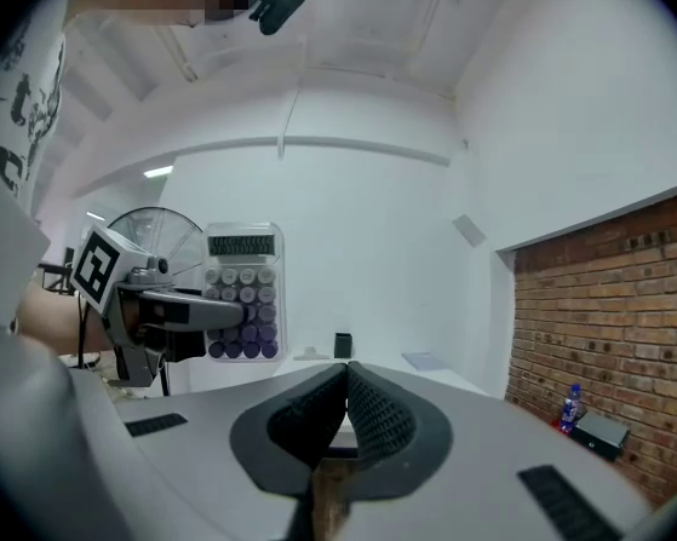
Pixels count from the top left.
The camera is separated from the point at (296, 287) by 1.080 metres.
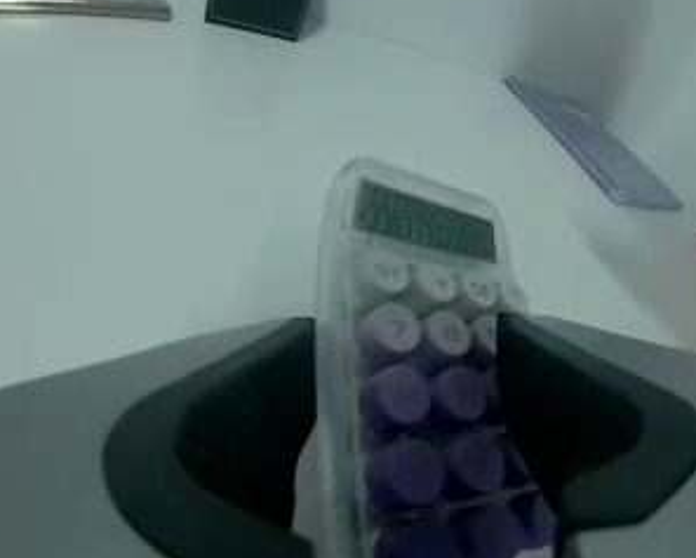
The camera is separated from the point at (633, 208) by 0.316 metres.
